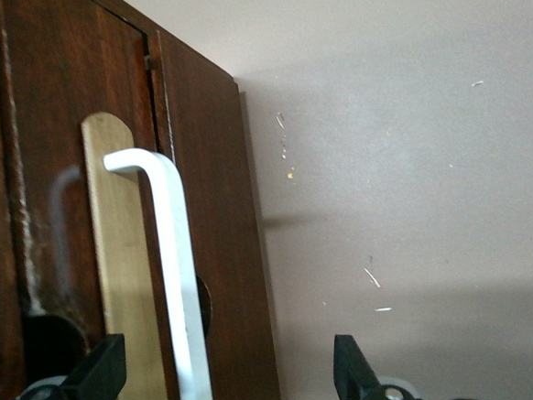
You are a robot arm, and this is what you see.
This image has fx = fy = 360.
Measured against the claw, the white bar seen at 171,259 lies left.
